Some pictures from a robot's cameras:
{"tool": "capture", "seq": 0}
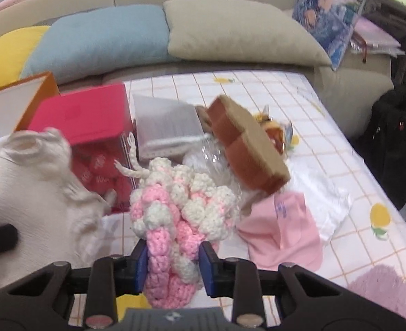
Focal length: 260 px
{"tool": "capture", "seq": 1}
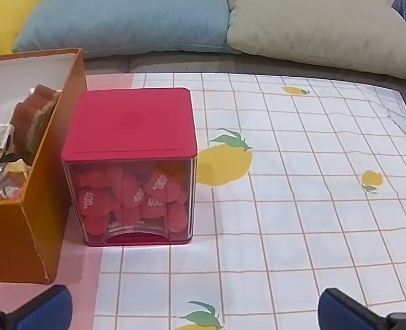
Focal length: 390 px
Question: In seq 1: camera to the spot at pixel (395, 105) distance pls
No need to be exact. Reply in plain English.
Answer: Around 68 cm.

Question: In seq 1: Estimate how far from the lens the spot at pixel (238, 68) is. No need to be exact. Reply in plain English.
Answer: 74 cm, roughly.

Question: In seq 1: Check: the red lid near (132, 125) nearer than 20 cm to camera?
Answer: no

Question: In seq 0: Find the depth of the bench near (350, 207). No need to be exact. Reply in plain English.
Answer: The depth is 31 cm.

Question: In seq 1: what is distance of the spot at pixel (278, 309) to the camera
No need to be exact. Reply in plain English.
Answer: It's 35 cm away.

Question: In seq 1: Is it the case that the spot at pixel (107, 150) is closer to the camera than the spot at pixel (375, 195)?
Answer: yes

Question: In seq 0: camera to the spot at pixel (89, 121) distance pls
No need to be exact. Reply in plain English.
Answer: Approximately 24 cm.

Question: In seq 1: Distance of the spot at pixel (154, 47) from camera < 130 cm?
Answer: yes

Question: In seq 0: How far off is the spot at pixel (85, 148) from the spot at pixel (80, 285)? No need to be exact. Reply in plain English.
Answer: The distance is about 18 cm.

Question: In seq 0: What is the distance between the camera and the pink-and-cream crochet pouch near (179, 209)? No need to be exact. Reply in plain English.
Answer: Around 14 cm.

